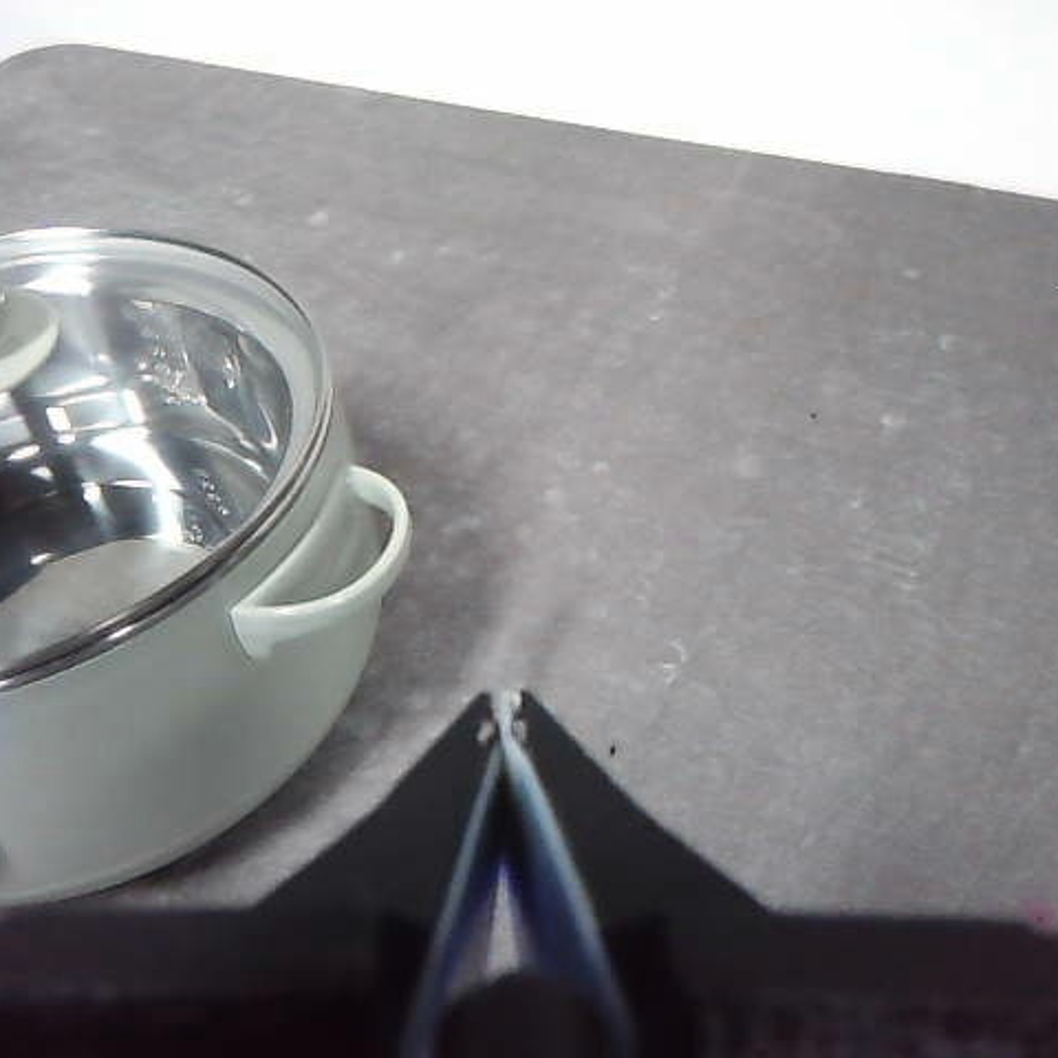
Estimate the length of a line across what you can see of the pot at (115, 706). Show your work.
Real size: about 25.1 cm
Opposite edges: (96, 230), (96, 889)
Apparent size = 889 - 230 = 659 px
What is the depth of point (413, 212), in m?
0.696
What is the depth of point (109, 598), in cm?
44.3
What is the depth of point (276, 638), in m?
0.306
